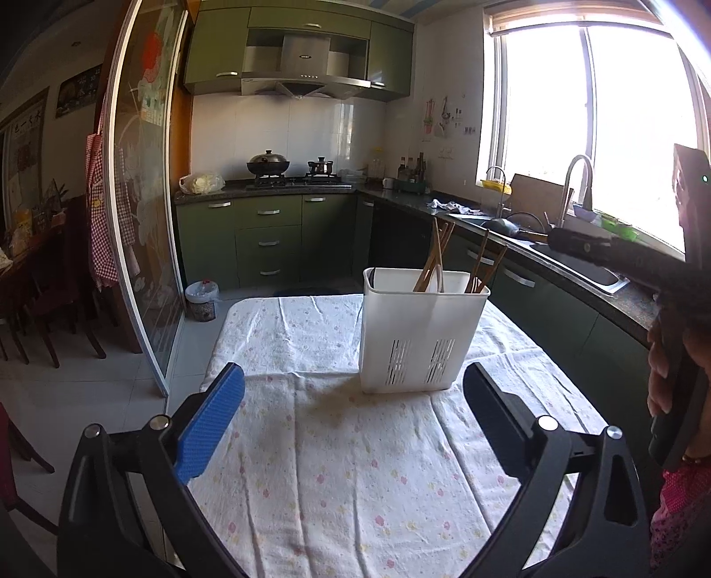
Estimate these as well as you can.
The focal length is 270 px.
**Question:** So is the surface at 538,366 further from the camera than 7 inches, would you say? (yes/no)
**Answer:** yes

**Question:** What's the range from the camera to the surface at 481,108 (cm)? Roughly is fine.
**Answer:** Estimated at 132 centimetres.

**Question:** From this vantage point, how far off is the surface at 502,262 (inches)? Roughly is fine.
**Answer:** 33 inches.

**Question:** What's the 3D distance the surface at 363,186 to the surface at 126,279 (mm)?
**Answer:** Roughly 1755 millimetres in a straight line.

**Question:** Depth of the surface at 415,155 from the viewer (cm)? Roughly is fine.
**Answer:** About 201 centimetres from the camera.

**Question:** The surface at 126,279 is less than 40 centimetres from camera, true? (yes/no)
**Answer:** no

